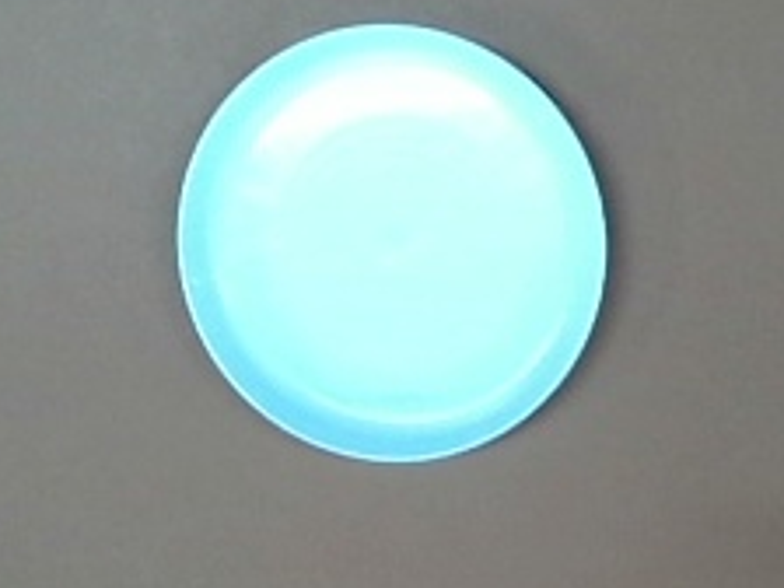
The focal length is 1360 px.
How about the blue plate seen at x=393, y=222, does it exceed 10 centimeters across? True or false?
True
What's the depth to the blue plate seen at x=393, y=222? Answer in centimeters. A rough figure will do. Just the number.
59
